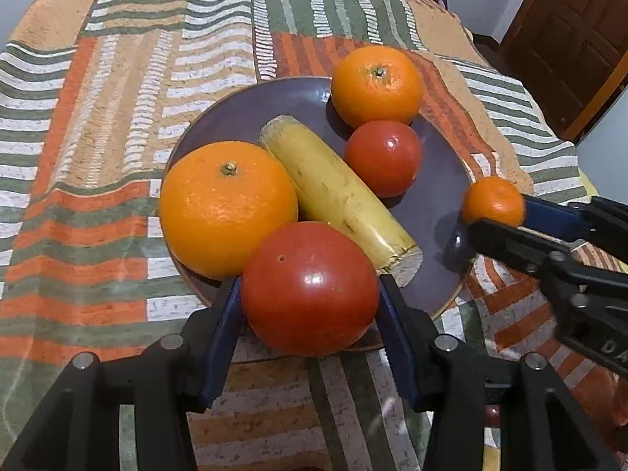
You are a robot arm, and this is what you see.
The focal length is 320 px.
Input: For someone facing the lens head-on, which arm, right or left, could reach the small mandarin near [494, 200] without crossing their body?
Output: Left.
Input: To keep a tool well away from the small mandarin near [494, 200], on which side of the big red tomato near [310, 287] should it wait, left or right in the image?
Output: Left.
Input: If y counts upward from the bottom of the image, does min(y of the small mandarin near [494, 200], y of the big red tomato near [310, 287]) equal the y of the small mandarin near [494, 200]?
Output: No.
Input: Does reaching the big red tomato near [310, 287] with the camera take a longer move than reaching the small mandarin near [494, 200]?
Output: No.
Input: If the picture were mirrored top-to-bottom, would the small mandarin near [494, 200] then sit nearer the bottom edge than the big red tomato near [310, 287]?
Output: Yes.
